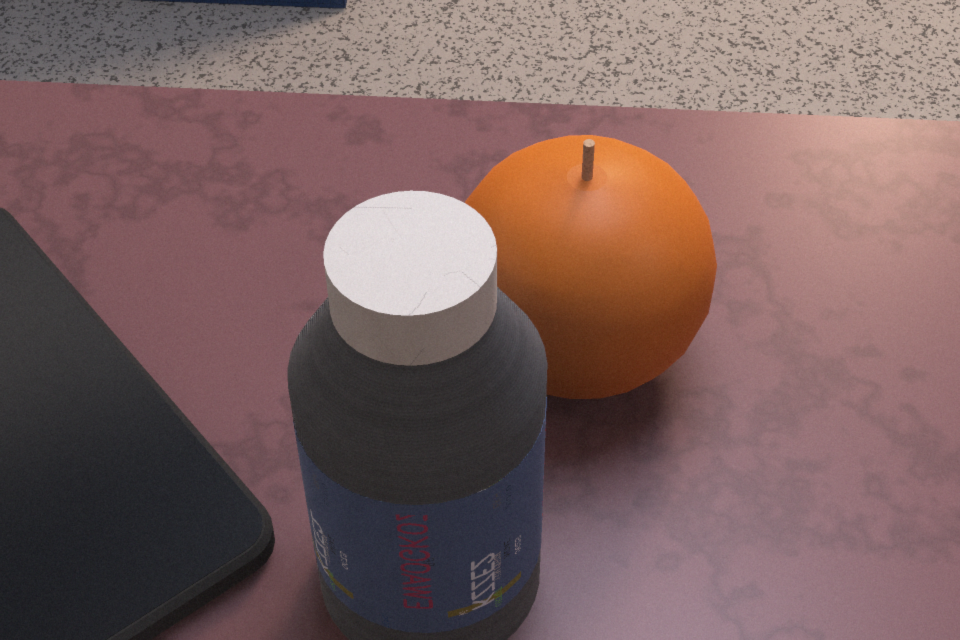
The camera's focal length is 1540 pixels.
> Quick one: depth of the bottle at (420, 427)?
(A) 270 mm (B) 159 mm
A
> i need the depth for pixel (73, 447)
(A) 355 mm (B) 192 mm
A
> So is pixel (638, 349) further from the camera than 520 mm, would you say?
(A) No (B) Yes
A
> Please tell me the depth of pixel (344, 234) as seen from the camera.
(A) 268 mm (B) 159 mm
A
> Of pixel (146, 112) and pixel (769, 400), which has the smaller depth?
(A) pixel (146, 112) (B) pixel (769, 400)
B
> Camera distance of pixel (102, 527)?
(A) 341 mm (B) 747 mm
A
